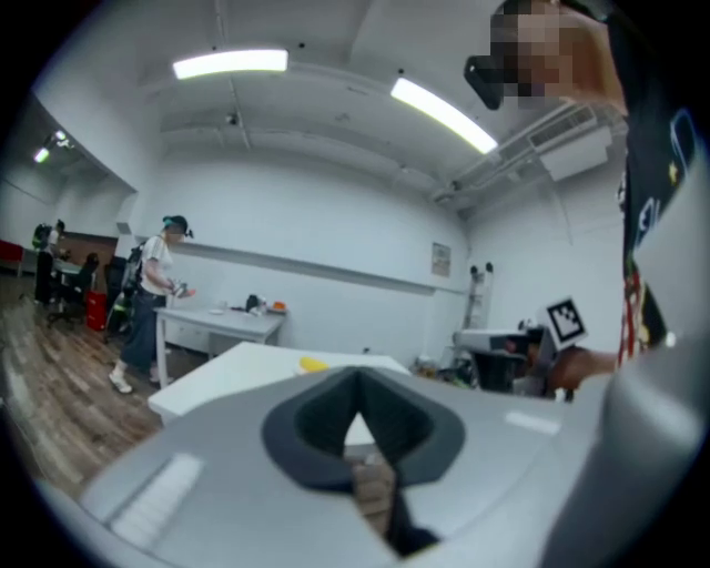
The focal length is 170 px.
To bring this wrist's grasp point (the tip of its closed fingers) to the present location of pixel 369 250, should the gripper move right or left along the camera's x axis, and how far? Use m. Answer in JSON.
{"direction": "right", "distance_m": 0.179}

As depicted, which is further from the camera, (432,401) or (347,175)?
(347,175)

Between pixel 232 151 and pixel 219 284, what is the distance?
2032 millimetres

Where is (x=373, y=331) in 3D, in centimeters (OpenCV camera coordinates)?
(24.0, 68.5, 234.4)

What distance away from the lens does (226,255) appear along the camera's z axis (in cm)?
183.8

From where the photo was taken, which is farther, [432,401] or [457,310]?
[457,310]

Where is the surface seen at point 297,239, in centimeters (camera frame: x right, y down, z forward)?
(-75.0, -57.1, 203.7)

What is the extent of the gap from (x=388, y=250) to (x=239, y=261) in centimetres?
204.8

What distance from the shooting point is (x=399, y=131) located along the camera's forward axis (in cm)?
172.9

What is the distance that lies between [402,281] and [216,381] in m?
2.445

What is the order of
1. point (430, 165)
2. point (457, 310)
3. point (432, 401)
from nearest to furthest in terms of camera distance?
1. point (432, 401)
2. point (430, 165)
3. point (457, 310)

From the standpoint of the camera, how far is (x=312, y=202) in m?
2.111

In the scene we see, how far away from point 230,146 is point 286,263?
7.076 ft

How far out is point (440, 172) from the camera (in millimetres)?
2234

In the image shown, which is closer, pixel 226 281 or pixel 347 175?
pixel 226 281

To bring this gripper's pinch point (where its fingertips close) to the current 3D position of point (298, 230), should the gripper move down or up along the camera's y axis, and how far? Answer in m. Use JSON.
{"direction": "up", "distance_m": 0.746}

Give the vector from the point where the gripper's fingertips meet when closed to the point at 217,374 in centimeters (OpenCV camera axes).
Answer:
(-44.4, 23.3, 29.0)

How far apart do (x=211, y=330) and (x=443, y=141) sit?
3.267m

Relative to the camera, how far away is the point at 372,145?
191.1cm

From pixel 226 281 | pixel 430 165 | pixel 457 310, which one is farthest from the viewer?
pixel 457 310

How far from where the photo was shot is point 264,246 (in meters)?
1.918

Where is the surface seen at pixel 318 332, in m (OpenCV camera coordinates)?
(-0.495, 0.643, 2.129)

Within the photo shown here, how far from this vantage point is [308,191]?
210.7 cm

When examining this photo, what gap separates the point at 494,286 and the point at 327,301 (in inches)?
103.13

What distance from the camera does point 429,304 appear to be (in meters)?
2.646

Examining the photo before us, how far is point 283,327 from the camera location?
2.003 meters

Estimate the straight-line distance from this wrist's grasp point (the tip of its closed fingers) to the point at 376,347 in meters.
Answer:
2.421
